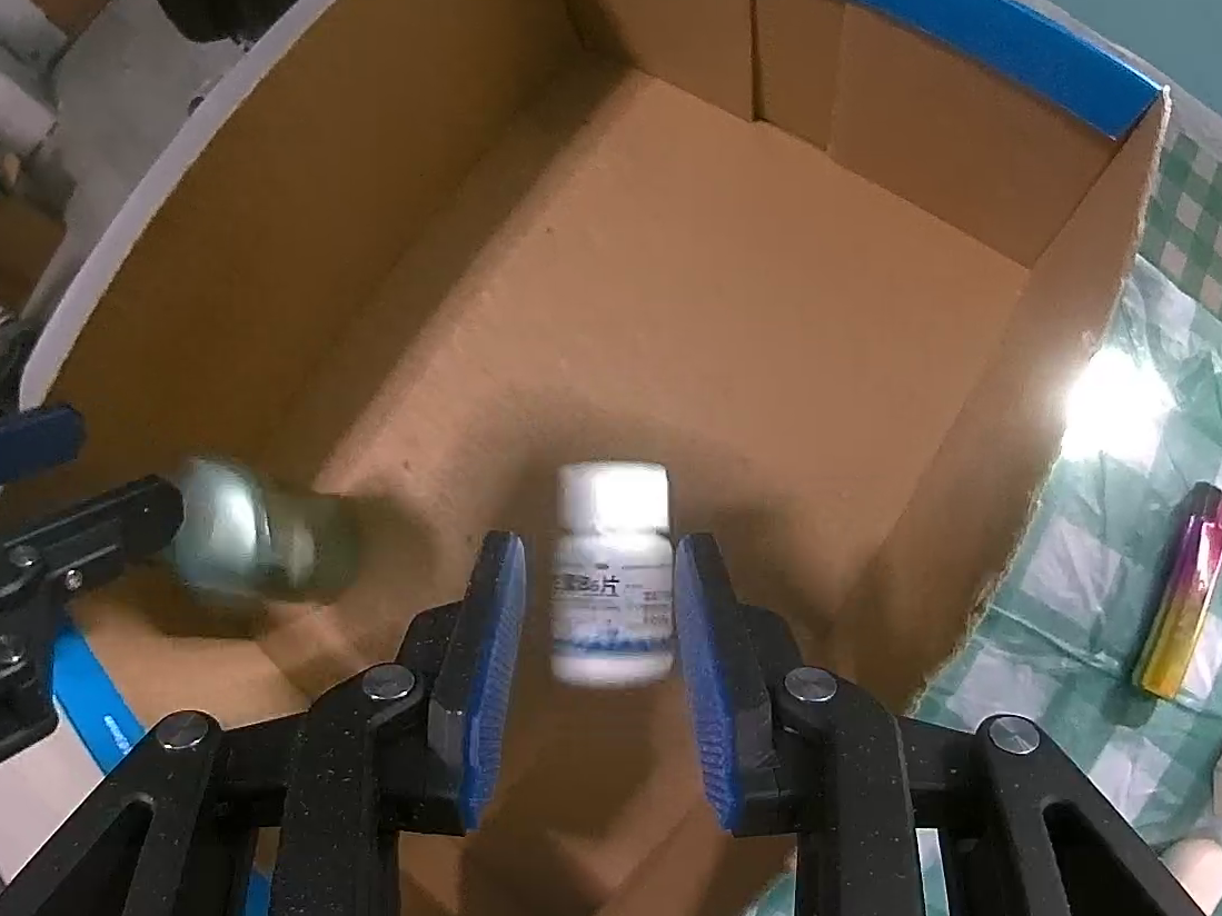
Measure the width of the white plastic bottle from the image. I need it in cm. Reply in plain English.
Answer: Looks like 1.9 cm.
Distance of the cardboard box at (578, 187) relative to the white plastic bottle at (615, 554)? I need it in cm. Reply in plain English.
Answer: Just about 19.0 cm.
How far does the camera sit from the white plastic bottle? I need it in cm. Reply in plain English.
Answer: 10.6 cm or so.
